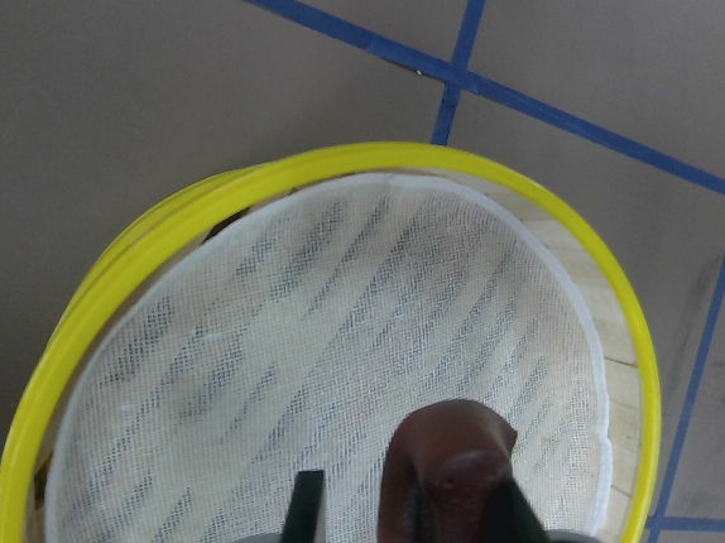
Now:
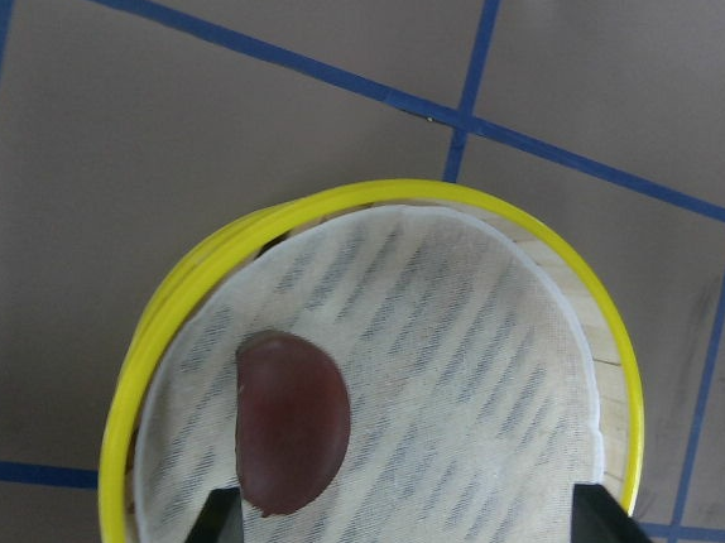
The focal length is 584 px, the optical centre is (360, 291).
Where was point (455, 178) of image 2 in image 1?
[446, 142]
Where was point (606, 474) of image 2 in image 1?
[613, 487]
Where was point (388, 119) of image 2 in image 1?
[371, 70]
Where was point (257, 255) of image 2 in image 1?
[207, 237]
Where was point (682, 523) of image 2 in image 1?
[666, 513]
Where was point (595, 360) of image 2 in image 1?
[607, 359]
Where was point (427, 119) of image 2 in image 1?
[416, 72]
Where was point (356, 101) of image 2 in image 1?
[334, 47]
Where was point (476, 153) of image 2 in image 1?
[470, 113]
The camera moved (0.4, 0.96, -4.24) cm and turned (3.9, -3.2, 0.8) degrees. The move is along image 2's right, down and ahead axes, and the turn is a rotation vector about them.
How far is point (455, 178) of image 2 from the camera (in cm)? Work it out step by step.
Match in image 1: (446, 142)
Lens distortion: small
Corrected for the turn = (446, 142) rotated by (-3.9, 3.2, -0.8) degrees = (476, 181)
Disparity in x = 476 - 455 = 21 px
Pixels from centre = 476 - 360 = 116 px
Depth = (focal length · move right - pixels from centre · move ahead) / disparity = (584 · 0.4 - 116 · (-4.24)) / 21 = (233.6 - (-491.84)) / 21 = 725.44 / 21 = 34.5 cm
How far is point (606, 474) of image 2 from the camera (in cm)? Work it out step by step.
Match in image 1: (613, 487)
Lens distortion: small
Corrected for the turn = (613, 487) rotated by (-3.9, 3.2, -0.8) degrees = (663, 534)
Disparity in y = 534 - 474 = 60 px
Pixels from centre = 534 - 291 = 243 px
Depth = (focal length · move down - pixels from centre · move ahead) / disparity = (584 · 0.96 - 243 · (-4.24)) / 60 = (560.64 - (-1030.32)) / 60 = 1590.96 / 60 = 26.5 cm
